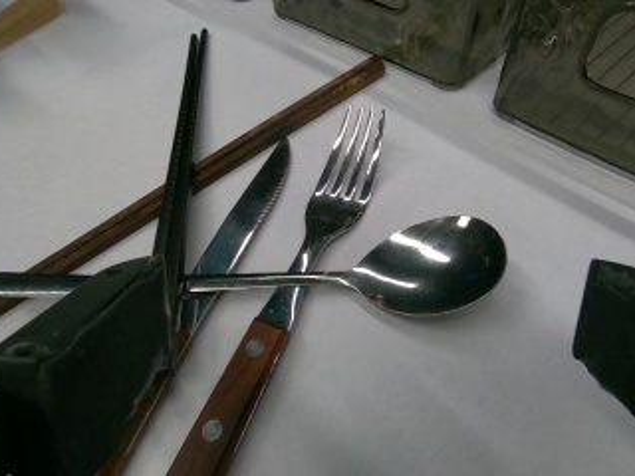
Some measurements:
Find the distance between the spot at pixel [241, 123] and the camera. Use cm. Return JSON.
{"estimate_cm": 22.3}
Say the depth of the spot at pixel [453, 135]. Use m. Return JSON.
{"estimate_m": 0.202}
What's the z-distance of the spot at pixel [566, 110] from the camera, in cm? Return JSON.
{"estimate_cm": 18.2}
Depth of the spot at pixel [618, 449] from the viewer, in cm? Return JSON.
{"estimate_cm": 11.6}
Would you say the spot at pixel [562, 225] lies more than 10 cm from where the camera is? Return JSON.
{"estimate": true}
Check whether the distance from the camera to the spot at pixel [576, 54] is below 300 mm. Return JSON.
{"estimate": true}
